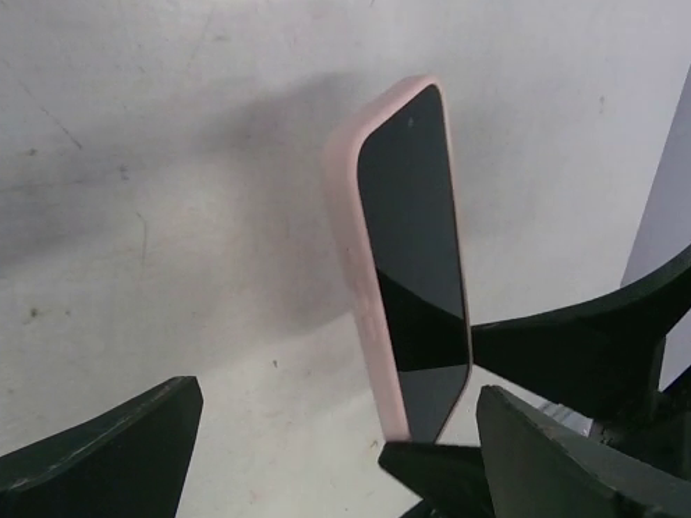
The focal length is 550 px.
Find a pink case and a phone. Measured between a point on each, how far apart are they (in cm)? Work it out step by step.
Pink case: at (344, 145), depth ≈ 15.1 cm
Phone: at (387, 156), depth ≈ 16.8 cm
Difference across the image ≈ 1.3 cm
Depth difference = 16.8 - 15.1 = 1.7 cm
Total distance = √(difference across the image² + depth difference²) = √(1.3² + 1.7²) = 2.1 cm
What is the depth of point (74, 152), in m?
0.174
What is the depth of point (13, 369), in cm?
18.7
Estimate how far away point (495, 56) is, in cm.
30.6
